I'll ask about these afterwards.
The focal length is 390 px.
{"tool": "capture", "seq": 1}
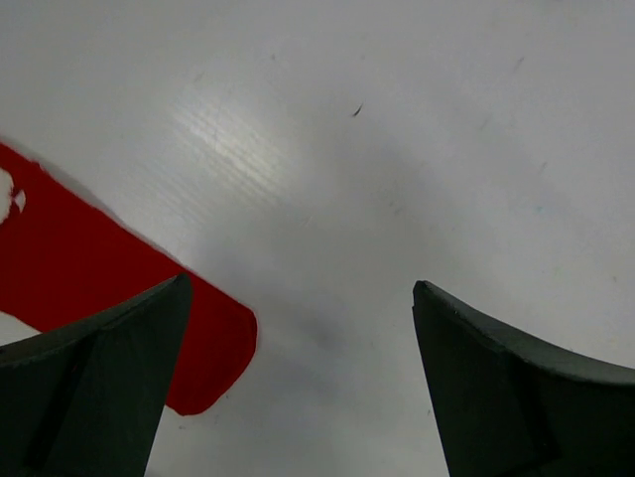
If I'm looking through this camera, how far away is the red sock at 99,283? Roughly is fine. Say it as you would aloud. two hundred fifty-one millimetres
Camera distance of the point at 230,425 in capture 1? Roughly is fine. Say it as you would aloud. two hundred seventy-seven millimetres
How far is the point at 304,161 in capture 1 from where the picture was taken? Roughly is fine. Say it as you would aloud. two hundred seventy-seven millimetres
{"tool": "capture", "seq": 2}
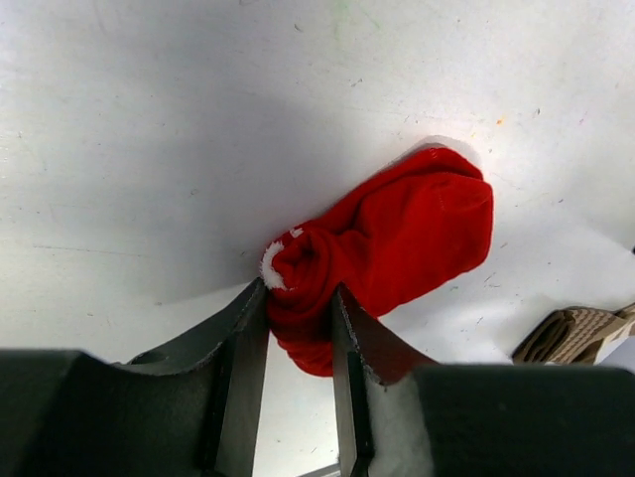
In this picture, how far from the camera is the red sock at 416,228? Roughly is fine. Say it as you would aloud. one hundred fifty-nine millimetres
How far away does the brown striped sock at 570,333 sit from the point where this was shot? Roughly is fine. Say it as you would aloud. three hundred forty-eight millimetres
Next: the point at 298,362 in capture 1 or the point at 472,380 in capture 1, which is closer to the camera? the point at 472,380 in capture 1
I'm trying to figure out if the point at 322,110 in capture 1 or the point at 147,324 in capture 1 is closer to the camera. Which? the point at 147,324 in capture 1
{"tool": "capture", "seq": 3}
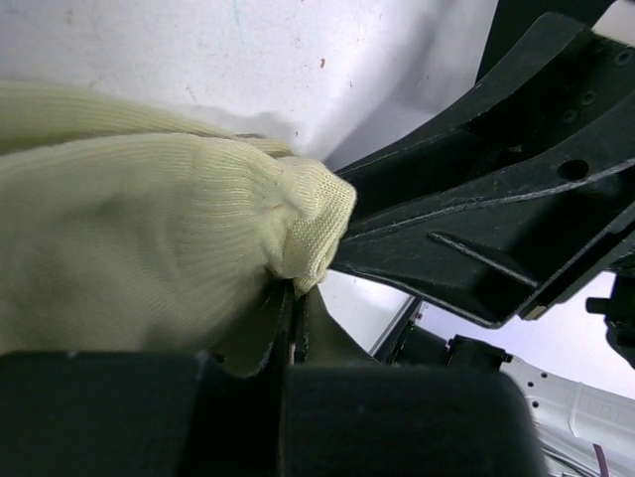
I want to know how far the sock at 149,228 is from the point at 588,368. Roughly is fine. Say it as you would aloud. eight hundred forty-four millimetres
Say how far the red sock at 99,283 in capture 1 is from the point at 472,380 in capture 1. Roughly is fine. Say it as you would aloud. two hundred thirty-eight millimetres
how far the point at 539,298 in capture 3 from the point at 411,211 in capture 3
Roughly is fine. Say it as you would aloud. seventy-one millimetres
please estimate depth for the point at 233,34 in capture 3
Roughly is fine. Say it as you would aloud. eighty-six millimetres
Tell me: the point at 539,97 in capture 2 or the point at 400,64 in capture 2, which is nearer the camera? the point at 400,64 in capture 2
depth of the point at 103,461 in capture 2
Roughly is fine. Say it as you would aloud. thirty-nine millimetres
